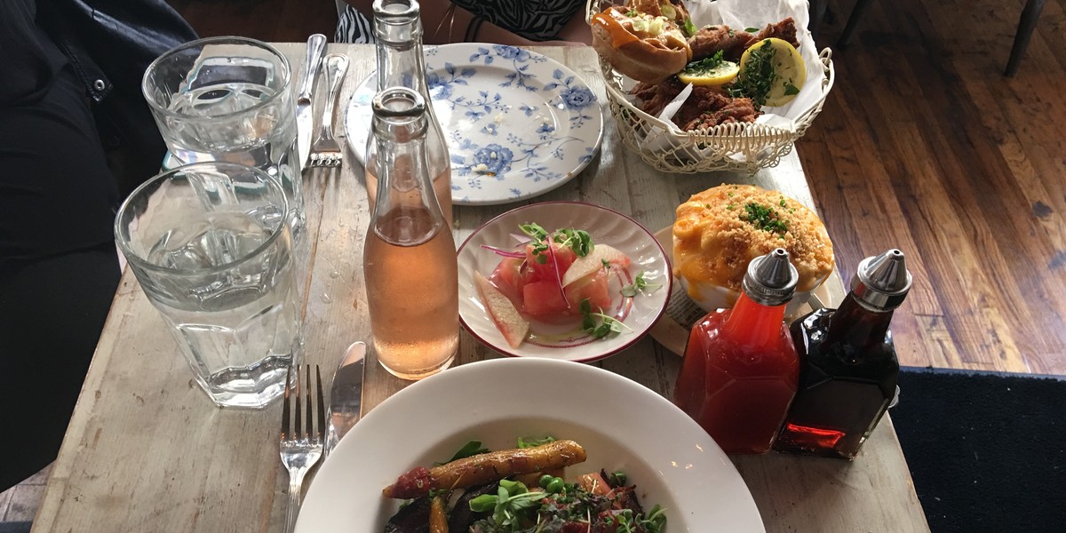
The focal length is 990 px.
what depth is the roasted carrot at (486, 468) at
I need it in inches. The depth is 21.4 in.
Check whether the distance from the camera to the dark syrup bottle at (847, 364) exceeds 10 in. Yep.
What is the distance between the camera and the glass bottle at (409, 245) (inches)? 22.4 in.
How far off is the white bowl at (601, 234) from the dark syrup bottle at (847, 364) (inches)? Roughly 8.8 in.
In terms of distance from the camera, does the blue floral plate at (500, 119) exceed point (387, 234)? Yep.
